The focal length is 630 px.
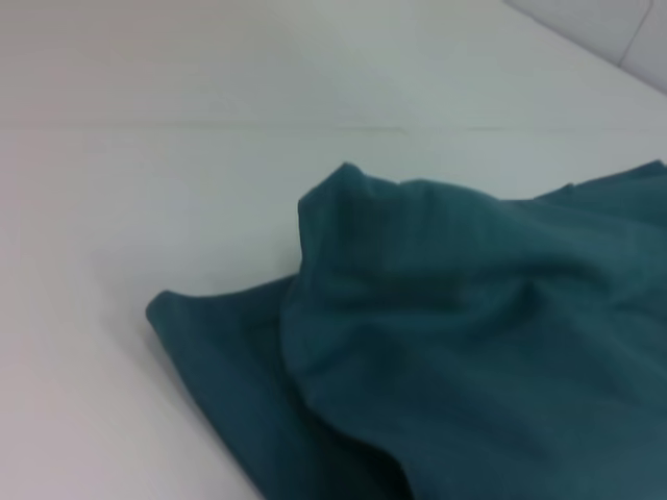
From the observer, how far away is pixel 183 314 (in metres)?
0.278

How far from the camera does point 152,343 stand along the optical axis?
0.865ft

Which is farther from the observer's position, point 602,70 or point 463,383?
point 602,70

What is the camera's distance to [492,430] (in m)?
0.267

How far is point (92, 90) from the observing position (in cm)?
43.0

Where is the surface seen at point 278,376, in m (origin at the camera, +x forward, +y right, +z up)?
(0.267, -0.020, -0.051)

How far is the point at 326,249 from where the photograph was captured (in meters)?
0.294

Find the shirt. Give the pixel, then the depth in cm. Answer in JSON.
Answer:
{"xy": [469, 334], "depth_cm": 31.3}

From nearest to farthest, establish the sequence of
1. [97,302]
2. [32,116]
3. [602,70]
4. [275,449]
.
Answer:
[275,449], [97,302], [32,116], [602,70]

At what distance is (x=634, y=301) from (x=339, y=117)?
0.262m

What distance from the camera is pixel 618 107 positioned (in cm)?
78.7

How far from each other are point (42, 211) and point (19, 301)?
6.6cm

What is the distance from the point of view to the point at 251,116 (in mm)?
470

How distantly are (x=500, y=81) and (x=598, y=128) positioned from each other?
4.73 inches

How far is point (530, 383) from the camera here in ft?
0.984

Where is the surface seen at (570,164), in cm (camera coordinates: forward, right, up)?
(57.6, 21.9, 8.2)

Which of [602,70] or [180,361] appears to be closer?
[180,361]

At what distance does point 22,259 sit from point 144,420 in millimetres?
102
